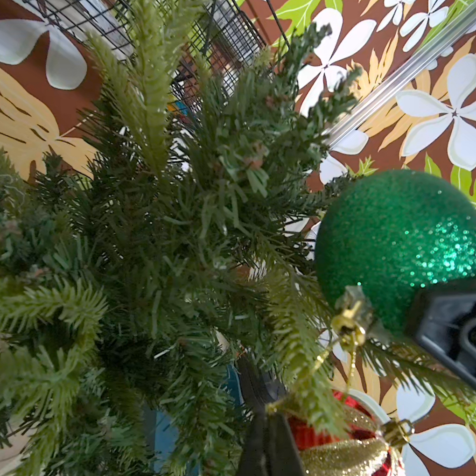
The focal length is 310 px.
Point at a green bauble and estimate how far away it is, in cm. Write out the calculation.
Location: (401, 239)
Edges: (352, 185), (424, 287)
Apparent size = sqrt((424 - 352)^2 + (287 - 185)^2) = 125 px
Physical size ≈ 3.7 cm
Depth = focal length * physical size / apparent size = 310 * 3.7 / 125 = 9.2 cm
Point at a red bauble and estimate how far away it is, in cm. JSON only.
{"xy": [354, 470], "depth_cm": 13.5}
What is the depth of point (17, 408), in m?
0.11
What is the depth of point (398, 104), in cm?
79.9
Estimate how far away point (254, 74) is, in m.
0.14
